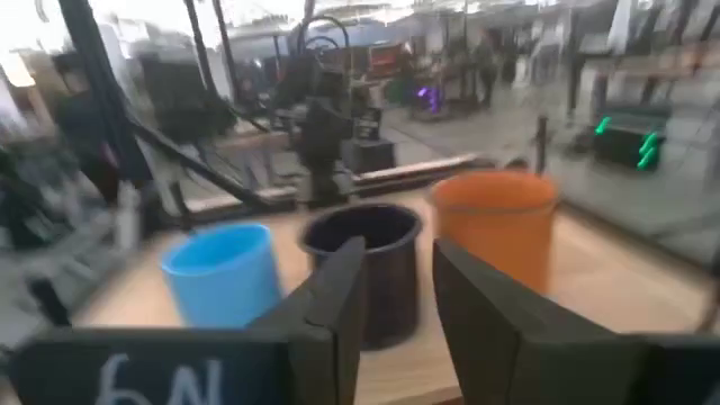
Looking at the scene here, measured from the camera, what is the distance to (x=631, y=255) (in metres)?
0.426

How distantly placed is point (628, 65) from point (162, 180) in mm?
3571

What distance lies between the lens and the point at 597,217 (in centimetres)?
51.5

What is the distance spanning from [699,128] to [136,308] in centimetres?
321.4

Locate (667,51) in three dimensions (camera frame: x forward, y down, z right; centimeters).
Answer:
(253.9, -105.7, 218.9)

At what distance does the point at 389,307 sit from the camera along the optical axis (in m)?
0.273

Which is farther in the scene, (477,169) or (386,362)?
(477,169)

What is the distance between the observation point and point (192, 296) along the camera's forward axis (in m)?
0.271

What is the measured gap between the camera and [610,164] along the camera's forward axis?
2916 mm

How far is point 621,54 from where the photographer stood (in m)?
3.000

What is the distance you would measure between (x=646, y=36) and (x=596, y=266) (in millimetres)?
3356

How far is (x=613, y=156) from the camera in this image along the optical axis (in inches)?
113.72

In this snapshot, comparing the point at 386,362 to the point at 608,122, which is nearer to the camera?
the point at 386,362

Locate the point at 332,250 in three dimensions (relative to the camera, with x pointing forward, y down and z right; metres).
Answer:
(0.324, 0.043, -0.022)

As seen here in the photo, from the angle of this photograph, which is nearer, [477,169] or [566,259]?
[566,259]

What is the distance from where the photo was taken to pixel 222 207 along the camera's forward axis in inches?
31.72

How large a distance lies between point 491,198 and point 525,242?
83 mm

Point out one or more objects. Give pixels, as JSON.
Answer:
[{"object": "black mug", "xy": [366, 264]}]
